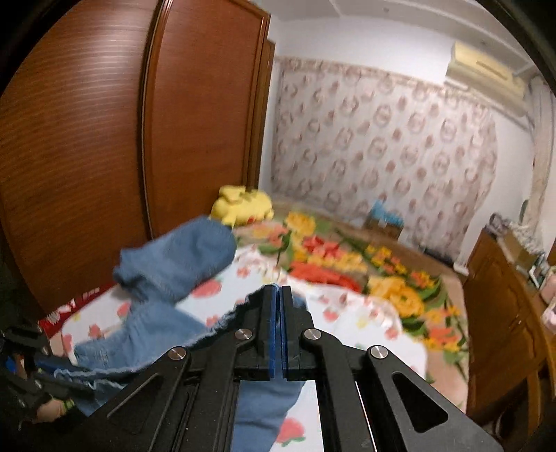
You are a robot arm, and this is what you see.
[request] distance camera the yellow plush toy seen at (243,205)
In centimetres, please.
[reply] Somewhere near 113.2 cm.
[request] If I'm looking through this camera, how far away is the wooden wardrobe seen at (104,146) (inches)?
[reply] About 21.2 in from the camera.
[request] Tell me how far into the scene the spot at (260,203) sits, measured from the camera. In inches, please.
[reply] It's roughly 48.6 in from the lens.
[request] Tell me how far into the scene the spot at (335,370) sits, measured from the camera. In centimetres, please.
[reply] It's about 5.8 cm away.
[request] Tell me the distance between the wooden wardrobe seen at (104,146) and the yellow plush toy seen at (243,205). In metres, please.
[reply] Approximately 0.750 m.
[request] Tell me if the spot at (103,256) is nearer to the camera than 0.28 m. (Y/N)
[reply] N
